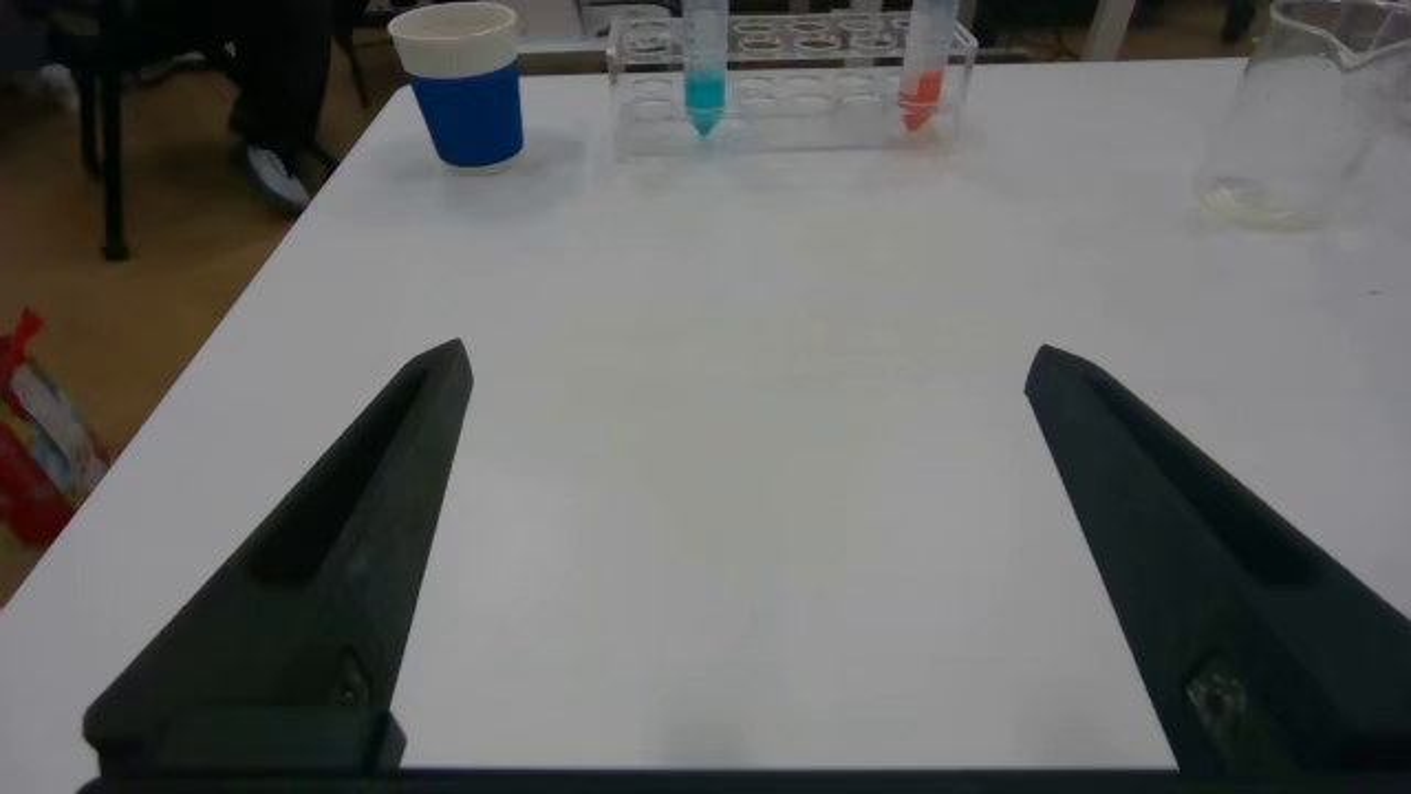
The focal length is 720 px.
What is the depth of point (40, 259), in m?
1.771
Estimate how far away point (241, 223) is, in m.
1.869
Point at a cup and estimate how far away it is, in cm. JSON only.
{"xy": [477, 111], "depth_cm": 44.5}
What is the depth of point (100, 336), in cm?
153.9
